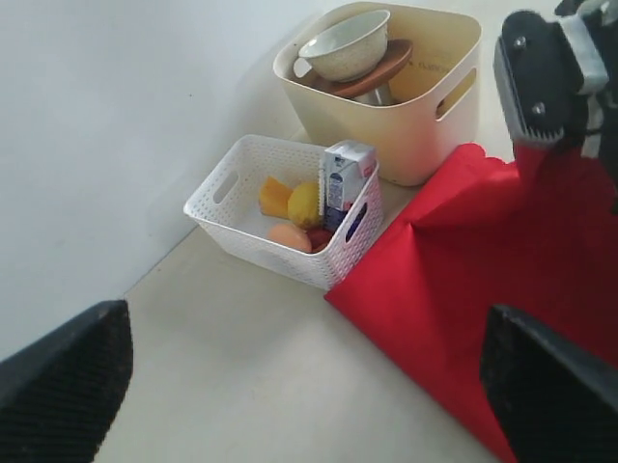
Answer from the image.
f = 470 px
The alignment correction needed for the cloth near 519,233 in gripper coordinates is 219 millimetres right and 125 millimetres down.
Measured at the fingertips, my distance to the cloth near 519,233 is 437 millimetres.
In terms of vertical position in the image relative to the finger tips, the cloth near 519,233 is further up.
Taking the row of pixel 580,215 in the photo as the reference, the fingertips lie below it.
